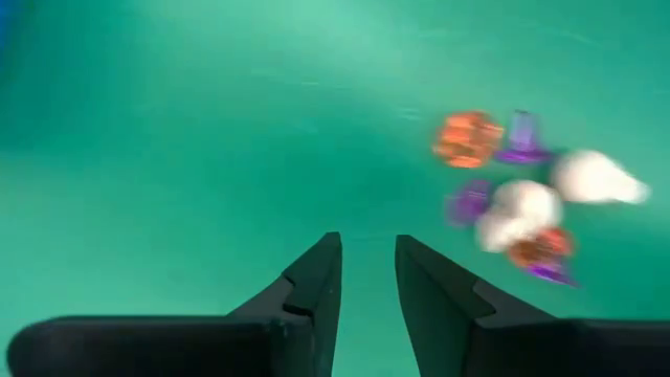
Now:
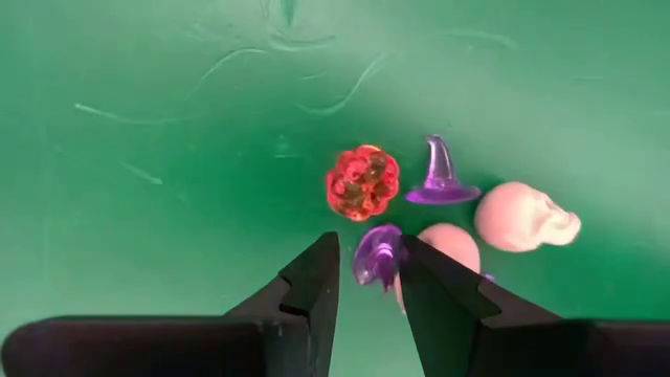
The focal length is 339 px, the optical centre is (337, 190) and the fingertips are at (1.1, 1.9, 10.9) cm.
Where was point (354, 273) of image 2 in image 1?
[449, 215]
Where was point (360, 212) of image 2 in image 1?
[461, 162]
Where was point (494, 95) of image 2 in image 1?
[573, 80]
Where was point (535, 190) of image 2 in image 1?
[604, 157]
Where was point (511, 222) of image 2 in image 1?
[583, 179]
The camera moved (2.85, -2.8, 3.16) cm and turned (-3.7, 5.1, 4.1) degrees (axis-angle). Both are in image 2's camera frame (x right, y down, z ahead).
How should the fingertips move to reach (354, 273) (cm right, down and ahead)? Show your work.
Same point in image 1: (449, 215)
Lens distortion: small
Corrected for the turn = (449, 215) rotated by (3.7, -5.1, -4.1) degrees = (417, 186)
Parallax in y = 186 − 273 = -87 px
Pixels from centre = 186 − 190 = -4 px
Depth = (focal length × move down − pixels from centre × move ahead) / parallax = (339 × (-2.8) − (-4) × 3.16) / (-87) = (-949.2 − (-12.64)) / (-87) = -936.56 / (-87) = 10.8 cm
Right of the camera = (x − centre x) × depth / focal length = (354 − 337) × 10.8 / 339 = 0.5 cm
Down from the camera = (y − centre y) × depth / focal length = (273 − 190) × 10.8 / 339 = 2.6 cm
Offset = (right, down, depth) − fingertips = (0.5, 2.6, 10.8) − (1.1, 1.9, 10.9) = (-0.6, 0.7, -0.1) cm
Is that point where the fingertips would close? yes
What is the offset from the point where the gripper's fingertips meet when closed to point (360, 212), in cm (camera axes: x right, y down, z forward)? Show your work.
Same point in image 1: (461, 162)
Lens distortion: small
Corrected for the turn = (461, 162) rotated by (3.7, -5.1, -4.1) degrees = (426, 133)
Parallax in y = 133 − 212 = -79 px
Pixels from centre = 133 − 190 = -57 px
Depth = (focal length × move down − pixels from centre × move ahead) / parallax = (339 × (-2.8) − (-57) × 3.16) / (-79) = (-949.2 − (-180.12)) / (-79) = -769.08 / (-79) = 9.7 cm
Right of the camera = (x − centre x) × depth / focal length = (360 − 337) × 9.7 / 339 = 0.7 cm
Down from the camera = (y − centre y) × depth / focal length = (212 − 190) × 9.7 / 339 = 0.6 cm
Offset = (right, down, depth) − fingertips = (0.7, 0.6, 9.7) − (1.1, 1.9, 10.9) = (-0.4, -1.3, -1.2) cm
Is that point where the fingertips would close? maybe
